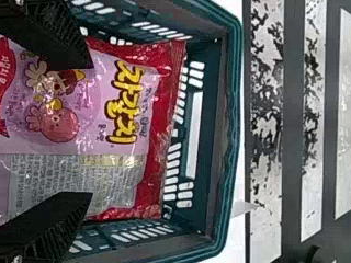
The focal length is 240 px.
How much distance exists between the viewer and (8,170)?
0.19 metres

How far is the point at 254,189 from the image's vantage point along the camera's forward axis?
1.70 m

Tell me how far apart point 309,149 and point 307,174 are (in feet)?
0.76

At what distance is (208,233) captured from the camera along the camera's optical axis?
0.27 meters

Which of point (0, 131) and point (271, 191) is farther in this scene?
point (271, 191)

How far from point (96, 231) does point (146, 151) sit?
0.317 ft

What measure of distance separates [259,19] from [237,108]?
1.69m

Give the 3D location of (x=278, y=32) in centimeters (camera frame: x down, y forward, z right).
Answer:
(-76.1, 179.7, 78.5)

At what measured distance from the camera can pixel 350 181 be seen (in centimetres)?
274.9

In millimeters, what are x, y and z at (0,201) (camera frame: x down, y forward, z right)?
(56, 192, -141)

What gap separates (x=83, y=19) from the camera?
247mm

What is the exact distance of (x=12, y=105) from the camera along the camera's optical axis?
0.631 ft

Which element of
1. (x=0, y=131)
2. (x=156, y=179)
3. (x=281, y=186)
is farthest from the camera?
(x=281, y=186)

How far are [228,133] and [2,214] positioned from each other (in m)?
0.22

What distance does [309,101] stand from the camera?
2111 millimetres

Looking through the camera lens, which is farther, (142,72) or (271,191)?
(271,191)

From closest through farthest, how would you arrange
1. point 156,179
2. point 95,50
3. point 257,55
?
point 95,50 < point 156,179 < point 257,55

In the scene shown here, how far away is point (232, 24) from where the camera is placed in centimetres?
25.1

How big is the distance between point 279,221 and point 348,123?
1.58 m

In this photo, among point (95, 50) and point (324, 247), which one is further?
point (324, 247)

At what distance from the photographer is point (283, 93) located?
1872 millimetres

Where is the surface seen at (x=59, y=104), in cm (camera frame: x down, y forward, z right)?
(-2.3, 20.7, -10.1)

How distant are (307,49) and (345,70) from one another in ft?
2.73
